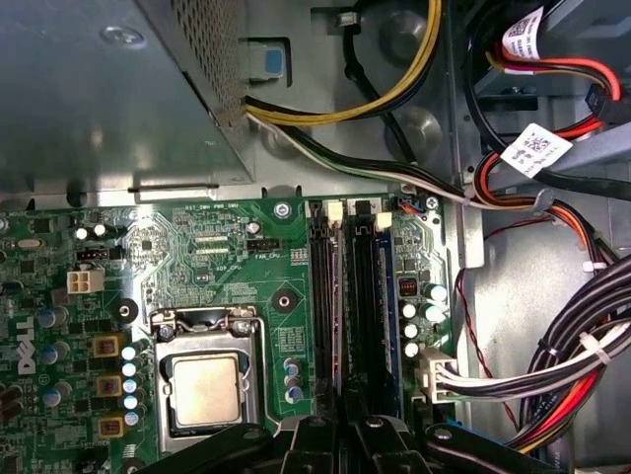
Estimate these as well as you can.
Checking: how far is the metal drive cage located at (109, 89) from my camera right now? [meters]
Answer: 0.077 m.
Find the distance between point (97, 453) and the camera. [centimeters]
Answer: Close to 18.0 cm.
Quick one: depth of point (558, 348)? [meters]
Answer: Roughly 0.146 m.
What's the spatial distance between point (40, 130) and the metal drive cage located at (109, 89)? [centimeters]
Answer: Close to 3.7 cm.
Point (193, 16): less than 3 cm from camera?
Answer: No
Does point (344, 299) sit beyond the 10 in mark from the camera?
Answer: No
